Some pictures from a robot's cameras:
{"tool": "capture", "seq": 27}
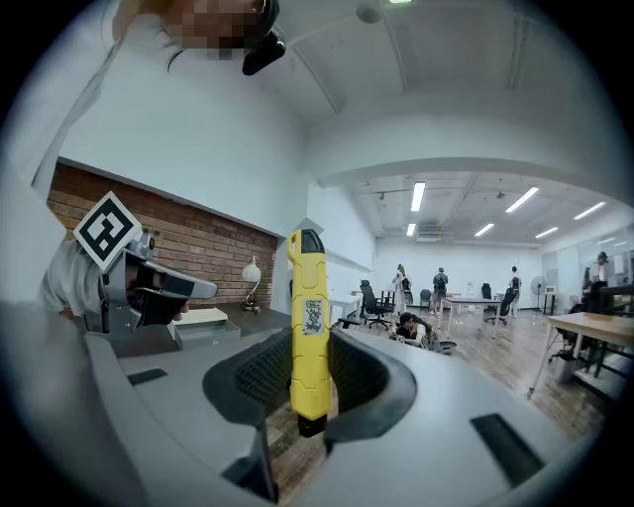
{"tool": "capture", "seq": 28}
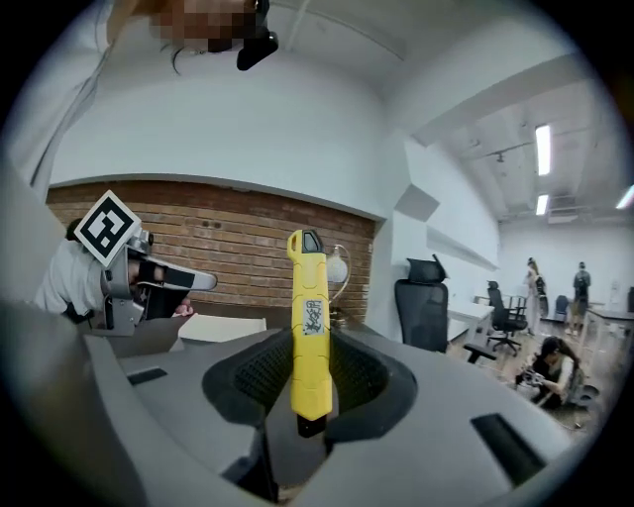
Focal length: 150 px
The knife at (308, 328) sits 10.7 cm from the camera.
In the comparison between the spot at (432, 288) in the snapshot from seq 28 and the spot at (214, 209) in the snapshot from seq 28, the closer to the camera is the spot at (214, 209) in the snapshot from seq 28.
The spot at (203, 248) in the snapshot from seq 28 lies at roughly 73.3 cm from the camera.
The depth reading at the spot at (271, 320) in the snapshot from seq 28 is 67.5 cm.
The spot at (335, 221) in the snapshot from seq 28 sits 101.4 cm from the camera.
